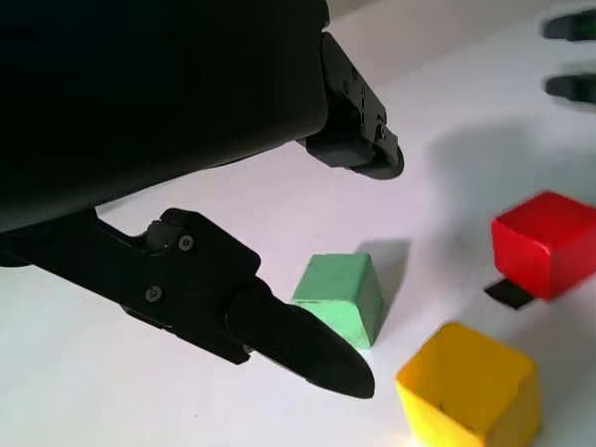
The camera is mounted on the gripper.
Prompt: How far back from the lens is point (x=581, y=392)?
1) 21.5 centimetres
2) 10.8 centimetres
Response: 1

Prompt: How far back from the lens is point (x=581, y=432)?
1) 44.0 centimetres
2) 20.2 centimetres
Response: 2

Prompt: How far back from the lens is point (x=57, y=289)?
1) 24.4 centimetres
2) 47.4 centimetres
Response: 2

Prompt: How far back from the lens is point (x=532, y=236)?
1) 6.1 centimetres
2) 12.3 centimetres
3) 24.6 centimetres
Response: 3

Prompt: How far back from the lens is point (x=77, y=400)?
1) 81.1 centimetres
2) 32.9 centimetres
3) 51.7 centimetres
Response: 2

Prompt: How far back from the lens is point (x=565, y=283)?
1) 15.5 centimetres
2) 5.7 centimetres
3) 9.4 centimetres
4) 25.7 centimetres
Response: 4

